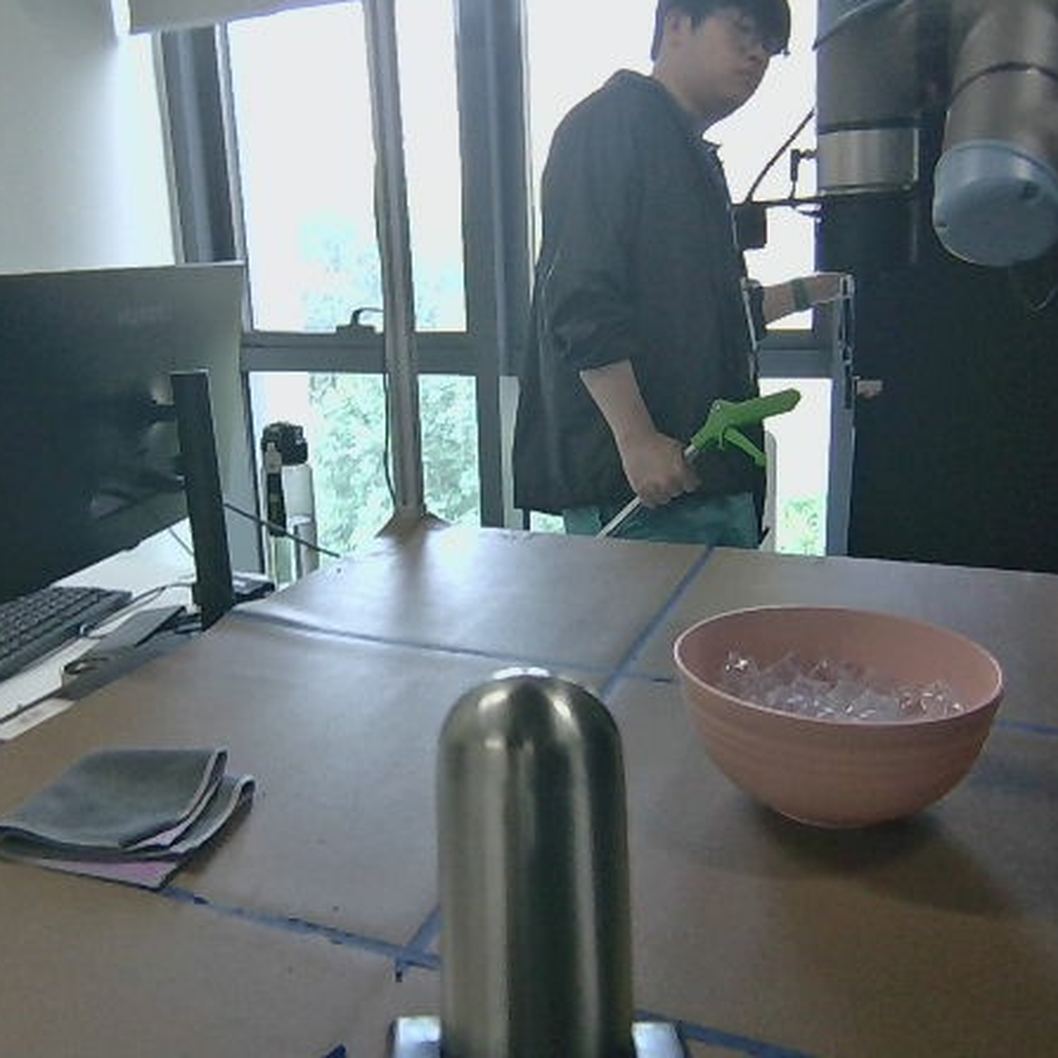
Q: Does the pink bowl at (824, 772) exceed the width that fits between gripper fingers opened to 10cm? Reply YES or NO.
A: YES
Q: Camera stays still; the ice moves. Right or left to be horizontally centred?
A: left
